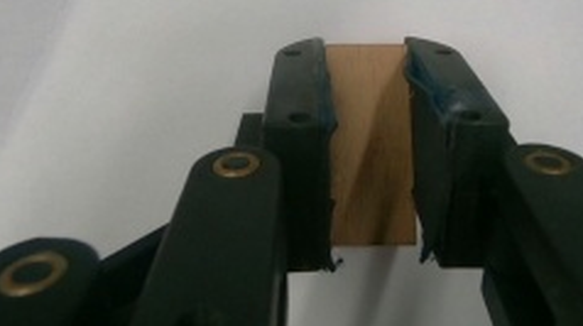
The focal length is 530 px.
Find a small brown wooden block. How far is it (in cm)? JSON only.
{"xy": [373, 158], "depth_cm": 10.2}
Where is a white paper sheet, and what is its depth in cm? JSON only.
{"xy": [562, 47], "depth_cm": 11.9}
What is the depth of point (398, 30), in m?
0.121
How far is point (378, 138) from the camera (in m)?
0.103
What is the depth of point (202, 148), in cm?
11.6
